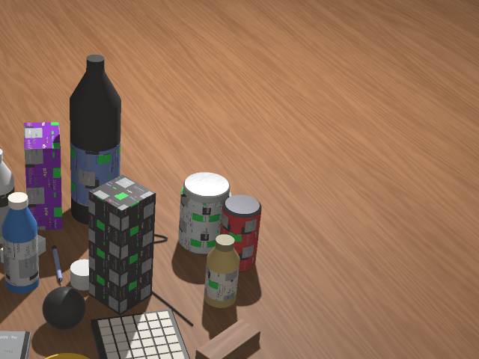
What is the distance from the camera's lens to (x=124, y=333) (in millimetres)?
1432

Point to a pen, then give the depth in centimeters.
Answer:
(57, 263), 158.0 centimeters

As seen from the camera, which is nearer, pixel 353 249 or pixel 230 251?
pixel 230 251

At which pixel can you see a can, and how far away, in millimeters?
(242, 227), 1557 millimeters

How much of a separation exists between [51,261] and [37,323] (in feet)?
0.524

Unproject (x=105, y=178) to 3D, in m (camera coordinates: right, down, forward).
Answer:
(-0.235, -0.002, 1.649)

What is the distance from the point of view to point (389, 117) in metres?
2.147

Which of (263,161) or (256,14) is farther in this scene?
(256,14)

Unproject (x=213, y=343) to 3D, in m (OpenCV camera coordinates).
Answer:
(-0.039, 0.250, 1.423)

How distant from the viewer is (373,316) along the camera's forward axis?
1542 mm

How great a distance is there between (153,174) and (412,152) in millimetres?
569

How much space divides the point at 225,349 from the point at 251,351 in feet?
0.170

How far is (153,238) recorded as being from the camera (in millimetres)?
1476

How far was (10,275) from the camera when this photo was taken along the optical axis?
1.502 metres

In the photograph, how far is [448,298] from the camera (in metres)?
1.600

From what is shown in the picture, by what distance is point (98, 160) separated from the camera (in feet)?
5.326

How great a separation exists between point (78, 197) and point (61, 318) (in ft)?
1.030

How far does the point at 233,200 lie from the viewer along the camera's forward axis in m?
1.581

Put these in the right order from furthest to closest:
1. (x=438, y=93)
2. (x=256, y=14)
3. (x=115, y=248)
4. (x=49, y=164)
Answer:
(x=256, y=14)
(x=438, y=93)
(x=49, y=164)
(x=115, y=248)
